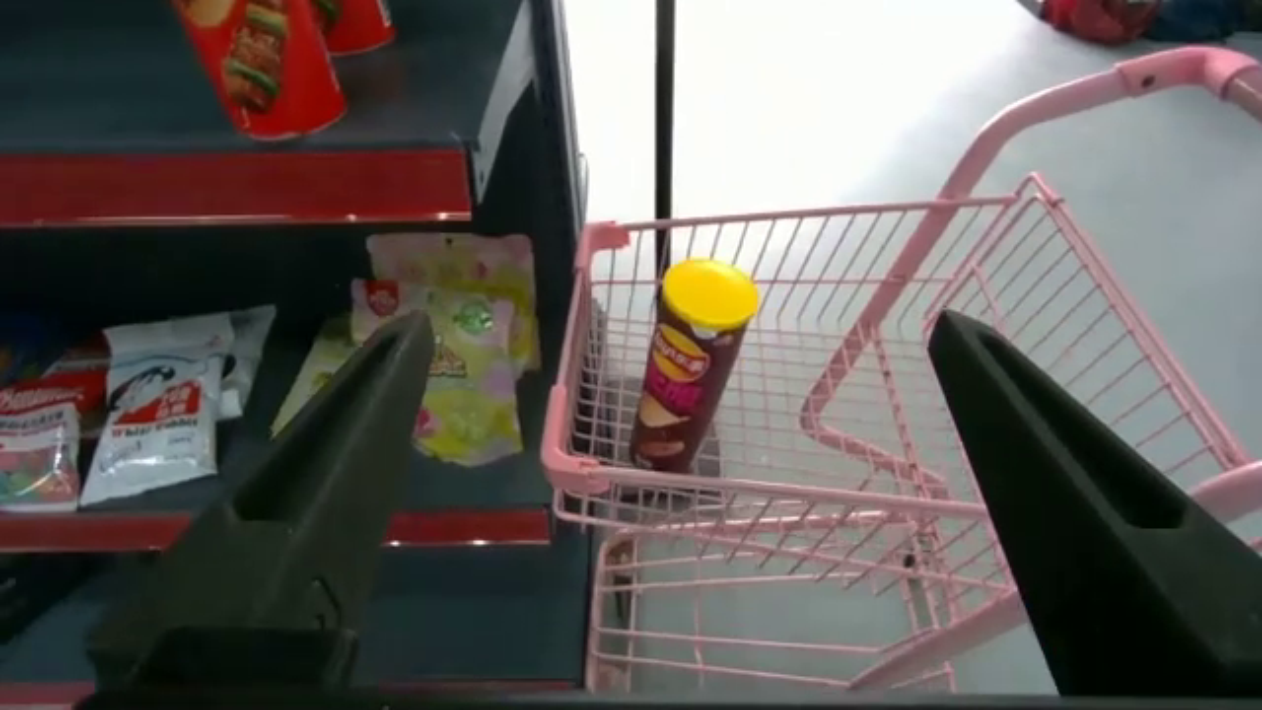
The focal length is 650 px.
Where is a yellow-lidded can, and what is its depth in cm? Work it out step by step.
Pixel: (706, 306)
Edges: (649, 357), (728, 374)
Span in pixels = √((728 - 649)² + (374 - 357)²) = 81 px
Real span ≈ 6.1 cm
Depth = focal length · real span / span in pixels = 650 · 6.1 / 81 = 49.0 cm
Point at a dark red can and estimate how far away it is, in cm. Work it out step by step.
Pixel: (257, 38)
Edges: (212, 76), (322, 40)
Span in pixels = √((322 - 212)² + (76 - 40)²) = 116 px
Real span ≈ 6.3 cm
Depth = focal length · real span / span in pixels = 650 · 6.3 / 116 = 35.3 cm
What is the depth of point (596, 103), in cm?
239.2
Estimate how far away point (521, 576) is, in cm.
103.4
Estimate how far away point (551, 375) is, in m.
0.787
